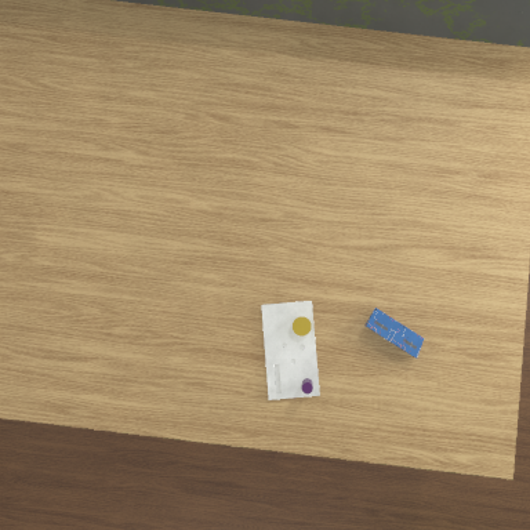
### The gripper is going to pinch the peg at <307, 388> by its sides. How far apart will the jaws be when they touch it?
2.1 cm

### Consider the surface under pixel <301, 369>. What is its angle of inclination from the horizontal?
1°

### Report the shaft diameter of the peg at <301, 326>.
3.7 cm

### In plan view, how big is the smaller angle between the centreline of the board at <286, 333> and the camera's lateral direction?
86°

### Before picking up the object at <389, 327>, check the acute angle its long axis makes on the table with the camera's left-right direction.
33°

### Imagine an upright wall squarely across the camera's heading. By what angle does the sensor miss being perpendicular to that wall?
7°

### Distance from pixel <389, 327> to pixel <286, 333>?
20.2 cm

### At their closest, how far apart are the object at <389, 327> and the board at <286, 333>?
9.9 cm

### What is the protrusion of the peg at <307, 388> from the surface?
6.0 cm

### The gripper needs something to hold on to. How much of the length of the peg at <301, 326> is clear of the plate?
1.7 cm

